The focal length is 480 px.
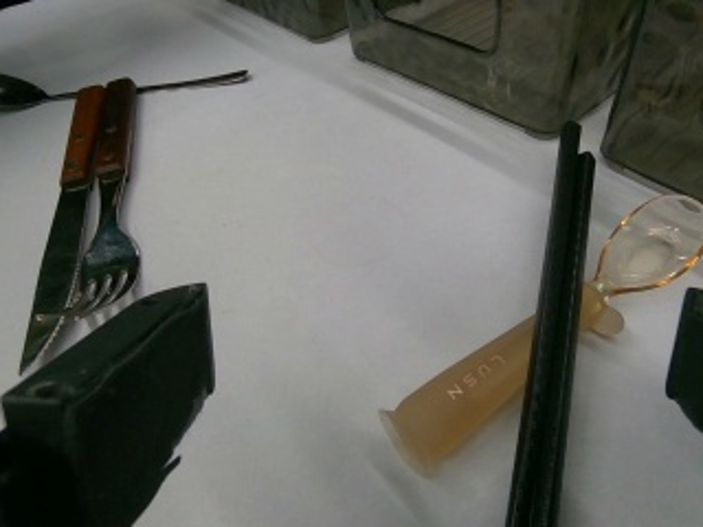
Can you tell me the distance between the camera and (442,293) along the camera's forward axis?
166mm

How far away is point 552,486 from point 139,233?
7.38 inches

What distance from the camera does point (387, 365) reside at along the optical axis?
15.1 centimetres

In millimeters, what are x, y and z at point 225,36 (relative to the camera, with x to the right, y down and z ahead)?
(-90, -163, 350)

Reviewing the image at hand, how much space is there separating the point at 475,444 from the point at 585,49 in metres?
0.164

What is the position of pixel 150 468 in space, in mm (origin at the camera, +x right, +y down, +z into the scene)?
(-30, 31, 73)

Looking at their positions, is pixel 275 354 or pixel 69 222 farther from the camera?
pixel 69 222

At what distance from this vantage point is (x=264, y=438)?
0.143m

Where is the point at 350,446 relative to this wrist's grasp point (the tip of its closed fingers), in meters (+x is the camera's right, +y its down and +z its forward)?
(-0.018, 0.046, 0.025)

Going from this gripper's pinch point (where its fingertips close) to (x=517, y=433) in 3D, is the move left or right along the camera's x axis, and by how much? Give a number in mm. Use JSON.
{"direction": "right", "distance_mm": 28}

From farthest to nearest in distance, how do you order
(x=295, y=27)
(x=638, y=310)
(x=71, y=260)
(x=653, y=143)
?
(x=295, y=27) > (x=71, y=260) > (x=653, y=143) > (x=638, y=310)

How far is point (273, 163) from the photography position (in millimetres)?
235

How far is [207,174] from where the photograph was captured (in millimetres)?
238

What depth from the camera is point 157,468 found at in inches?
2.95

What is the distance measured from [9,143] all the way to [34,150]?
0.022 m

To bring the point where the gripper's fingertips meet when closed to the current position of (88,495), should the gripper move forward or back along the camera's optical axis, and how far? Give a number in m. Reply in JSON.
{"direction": "back", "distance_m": 0.051}

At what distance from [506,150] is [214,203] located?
0.135 m

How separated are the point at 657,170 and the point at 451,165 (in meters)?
0.083

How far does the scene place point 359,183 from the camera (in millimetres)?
214

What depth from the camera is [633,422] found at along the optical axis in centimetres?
12.7

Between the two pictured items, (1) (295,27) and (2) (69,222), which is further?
(1) (295,27)

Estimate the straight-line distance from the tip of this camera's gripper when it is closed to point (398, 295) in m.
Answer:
0.058

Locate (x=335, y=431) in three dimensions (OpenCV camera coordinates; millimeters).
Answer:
(-5, 49, 140)

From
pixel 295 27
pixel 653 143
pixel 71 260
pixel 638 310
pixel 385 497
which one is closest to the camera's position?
pixel 385 497

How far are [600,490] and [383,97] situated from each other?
8.31 inches

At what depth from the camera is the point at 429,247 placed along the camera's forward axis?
0.181 meters

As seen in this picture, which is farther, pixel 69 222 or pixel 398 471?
pixel 69 222
